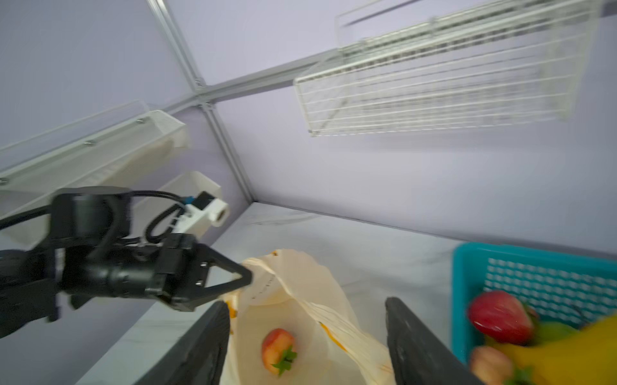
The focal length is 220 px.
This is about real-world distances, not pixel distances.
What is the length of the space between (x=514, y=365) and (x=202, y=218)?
15.74 inches

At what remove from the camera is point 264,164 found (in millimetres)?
719

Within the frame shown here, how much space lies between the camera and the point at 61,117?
1.487 feet

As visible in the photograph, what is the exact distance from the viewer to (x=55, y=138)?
44.7 cm

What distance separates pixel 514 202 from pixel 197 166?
2.595 feet

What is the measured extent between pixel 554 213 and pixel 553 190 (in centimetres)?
4.6

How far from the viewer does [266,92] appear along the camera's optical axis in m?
0.553

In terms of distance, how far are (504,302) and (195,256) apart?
40.8cm

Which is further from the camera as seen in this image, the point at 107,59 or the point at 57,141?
the point at 107,59

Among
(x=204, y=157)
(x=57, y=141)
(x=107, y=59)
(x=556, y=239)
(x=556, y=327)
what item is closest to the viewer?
(x=556, y=327)

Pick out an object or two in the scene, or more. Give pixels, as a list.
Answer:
- bananas [567, 346]

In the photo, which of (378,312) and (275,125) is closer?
(378,312)

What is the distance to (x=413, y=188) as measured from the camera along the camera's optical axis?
0.483 metres

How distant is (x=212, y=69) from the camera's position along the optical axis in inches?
23.54

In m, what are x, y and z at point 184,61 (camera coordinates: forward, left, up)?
(0.618, 0.344, 0.335)

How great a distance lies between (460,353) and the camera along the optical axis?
243 millimetres

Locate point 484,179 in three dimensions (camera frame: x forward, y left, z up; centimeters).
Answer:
(39.8, -33.1, 1.2)

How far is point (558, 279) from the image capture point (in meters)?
0.296
